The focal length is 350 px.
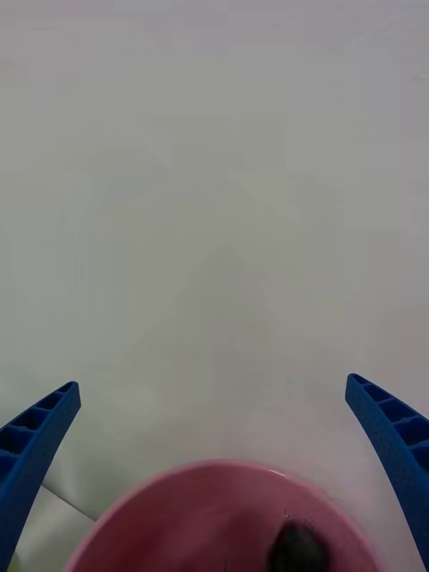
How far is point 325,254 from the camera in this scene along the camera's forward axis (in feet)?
0.63

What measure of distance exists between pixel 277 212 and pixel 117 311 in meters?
0.15

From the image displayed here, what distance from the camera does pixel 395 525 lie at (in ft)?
0.73

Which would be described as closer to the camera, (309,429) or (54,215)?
(309,429)

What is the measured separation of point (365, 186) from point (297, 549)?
222 millimetres

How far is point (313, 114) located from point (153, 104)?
0.316 feet

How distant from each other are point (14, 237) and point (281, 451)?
0.28 meters

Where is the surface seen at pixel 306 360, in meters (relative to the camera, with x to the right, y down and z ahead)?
(0.059, 0.044, 0.216)

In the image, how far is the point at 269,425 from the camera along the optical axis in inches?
9.64

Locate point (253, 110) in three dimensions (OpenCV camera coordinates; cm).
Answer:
(2.3, -9.5, 18.6)

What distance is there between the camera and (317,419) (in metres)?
0.23

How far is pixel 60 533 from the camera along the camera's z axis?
407 mm

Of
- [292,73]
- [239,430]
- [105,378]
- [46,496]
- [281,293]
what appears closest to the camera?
[292,73]

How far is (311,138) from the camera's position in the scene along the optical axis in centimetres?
17.8

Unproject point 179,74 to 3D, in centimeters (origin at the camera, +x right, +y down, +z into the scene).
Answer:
(-1.8, -12.2, 19.8)

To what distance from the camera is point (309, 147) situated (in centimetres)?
18.0

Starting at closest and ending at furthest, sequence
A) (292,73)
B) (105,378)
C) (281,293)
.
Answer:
(292,73)
(281,293)
(105,378)

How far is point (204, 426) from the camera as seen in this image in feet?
0.91

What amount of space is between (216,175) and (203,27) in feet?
0.25

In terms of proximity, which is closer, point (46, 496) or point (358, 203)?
point (358, 203)

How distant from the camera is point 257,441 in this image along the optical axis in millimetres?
255

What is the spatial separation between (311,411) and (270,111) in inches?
7.11

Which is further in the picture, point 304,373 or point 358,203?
point 304,373
